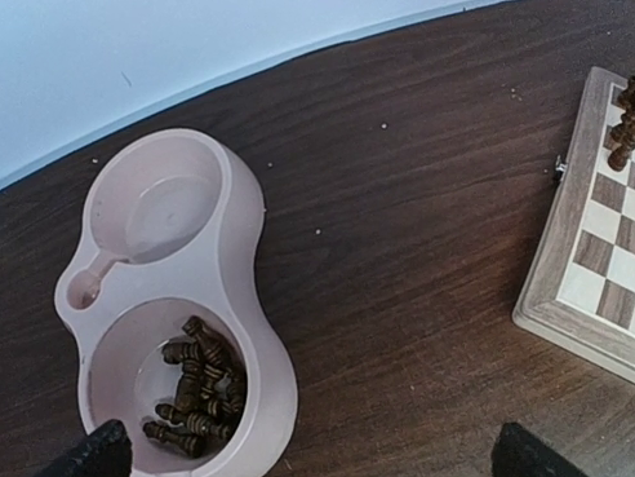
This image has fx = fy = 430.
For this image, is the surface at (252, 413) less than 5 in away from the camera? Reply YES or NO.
NO

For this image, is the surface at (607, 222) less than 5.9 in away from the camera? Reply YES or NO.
NO

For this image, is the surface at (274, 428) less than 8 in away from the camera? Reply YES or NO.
NO

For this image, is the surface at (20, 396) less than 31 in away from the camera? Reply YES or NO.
YES

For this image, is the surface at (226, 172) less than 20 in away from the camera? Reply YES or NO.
YES

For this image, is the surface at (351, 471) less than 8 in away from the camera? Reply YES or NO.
NO

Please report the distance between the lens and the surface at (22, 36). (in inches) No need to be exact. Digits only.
13

